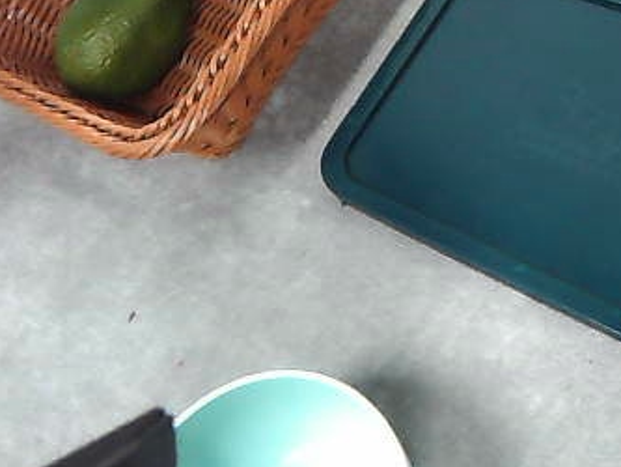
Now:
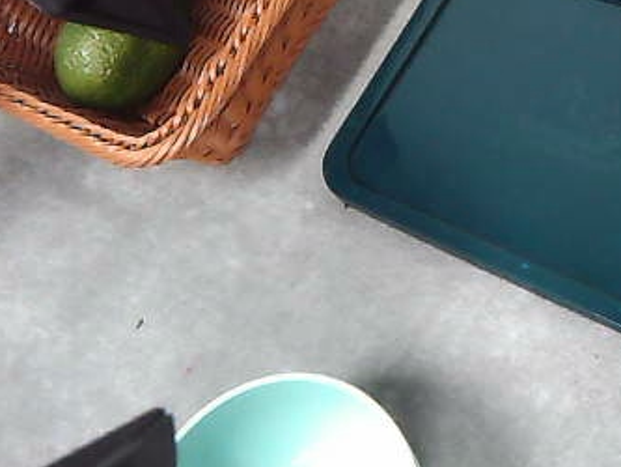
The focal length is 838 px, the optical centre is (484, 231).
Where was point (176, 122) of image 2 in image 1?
[175, 115]
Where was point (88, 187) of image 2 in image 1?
[84, 177]
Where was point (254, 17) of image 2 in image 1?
[256, 12]
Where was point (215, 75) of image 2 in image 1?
[216, 69]
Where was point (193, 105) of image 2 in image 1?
[192, 98]
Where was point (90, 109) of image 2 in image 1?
[88, 99]
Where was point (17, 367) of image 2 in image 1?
[6, 356]
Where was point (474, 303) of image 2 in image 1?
[469, 305]
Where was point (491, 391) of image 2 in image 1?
[484, 393]
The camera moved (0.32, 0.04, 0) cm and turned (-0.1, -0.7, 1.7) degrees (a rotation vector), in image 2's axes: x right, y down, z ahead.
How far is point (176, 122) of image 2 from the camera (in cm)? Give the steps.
Same point in image 1: (175, 115)
Lens distortion: small
With the camera's turn undone = (175, 115) rotated by (0.1, 0.7, -1.7) degrees = (183, 123)
Shift in x = 183 − 176 = 7 px, too small to triangulate
Depth ≈ 39.9 cm
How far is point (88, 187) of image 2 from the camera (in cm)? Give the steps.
Same point in image 1: (84, 177)
Lens distortion: small
With the camera's turn undone = (84, 177) rotated by (0.1, 0.7, -1.7) degrees = (95, 188)
Shift in x = 95 − 88 = 7 px, too small to triangulate
Depth ≈ 48.9 cm
